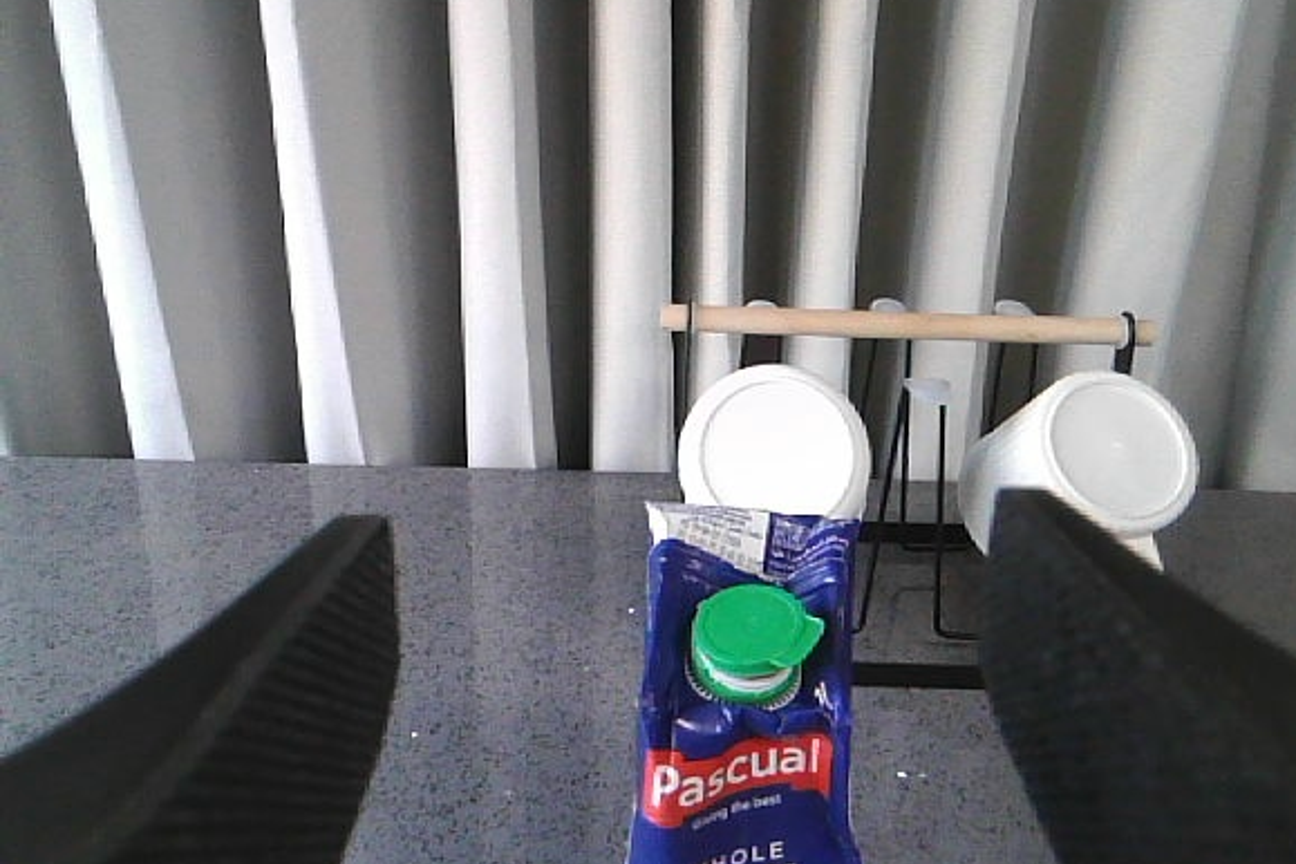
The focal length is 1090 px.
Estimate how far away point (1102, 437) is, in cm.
49.1
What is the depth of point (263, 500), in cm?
69.2
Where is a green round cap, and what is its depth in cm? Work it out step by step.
Pixel: (753, 632)
Opposite edges: (712, 687), (783, 590)
Apparent size = sqrt((783 - 712)^2 + (687 - 590)^2) = 120 px
Real size: about 3.2 cm
Distance from the camera = focal length * real size / apparent size = 1090 * 3.2 / 120 = 29.1 cm
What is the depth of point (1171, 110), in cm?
64.2
